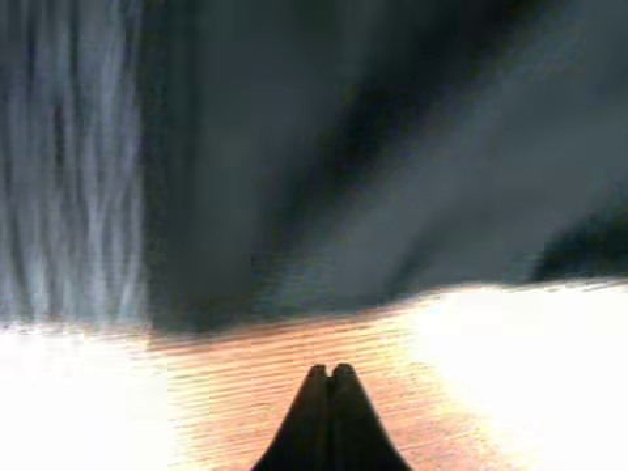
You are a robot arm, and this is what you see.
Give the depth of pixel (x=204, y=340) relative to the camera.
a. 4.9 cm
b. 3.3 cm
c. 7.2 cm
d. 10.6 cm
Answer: d
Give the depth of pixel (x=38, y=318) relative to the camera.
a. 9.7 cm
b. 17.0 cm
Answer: a
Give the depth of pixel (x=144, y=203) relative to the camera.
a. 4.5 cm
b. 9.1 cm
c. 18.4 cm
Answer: b
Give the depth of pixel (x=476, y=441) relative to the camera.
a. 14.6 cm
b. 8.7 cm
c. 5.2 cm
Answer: a
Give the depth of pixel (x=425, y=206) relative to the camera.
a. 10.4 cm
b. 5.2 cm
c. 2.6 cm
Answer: a
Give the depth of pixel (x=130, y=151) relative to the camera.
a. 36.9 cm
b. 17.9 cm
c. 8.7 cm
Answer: c
